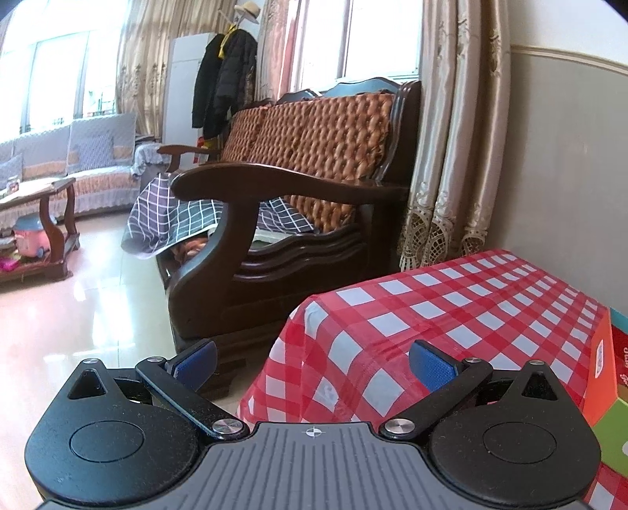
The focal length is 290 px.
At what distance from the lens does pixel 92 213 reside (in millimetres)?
1721

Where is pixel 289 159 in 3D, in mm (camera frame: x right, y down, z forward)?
(-97, -438, 1091)

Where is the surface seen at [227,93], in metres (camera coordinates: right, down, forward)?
(-0.571, -1.180, 1.631)

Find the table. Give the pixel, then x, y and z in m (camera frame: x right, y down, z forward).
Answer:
[451, 314], at (0.155, 0.048, 0.302)

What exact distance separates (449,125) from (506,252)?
1.018ft

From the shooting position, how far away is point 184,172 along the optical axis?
1.405ft

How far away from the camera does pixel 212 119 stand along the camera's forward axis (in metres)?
1.785

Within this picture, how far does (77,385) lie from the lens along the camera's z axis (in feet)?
0.210

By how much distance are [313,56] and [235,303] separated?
146.0 cm

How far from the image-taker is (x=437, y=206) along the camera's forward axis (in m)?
0.604

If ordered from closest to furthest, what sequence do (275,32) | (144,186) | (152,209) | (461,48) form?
(461,48)
(152,209)
(275,32)
(144,186)

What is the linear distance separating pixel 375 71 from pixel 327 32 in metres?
0.494

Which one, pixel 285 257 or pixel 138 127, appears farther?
pixel 138 127

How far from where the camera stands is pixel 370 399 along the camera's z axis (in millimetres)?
225

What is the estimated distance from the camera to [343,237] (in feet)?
2.482

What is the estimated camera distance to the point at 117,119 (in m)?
2.014

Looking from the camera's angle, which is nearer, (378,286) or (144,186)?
(378,286)

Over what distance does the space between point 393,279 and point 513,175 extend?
486 millimetres
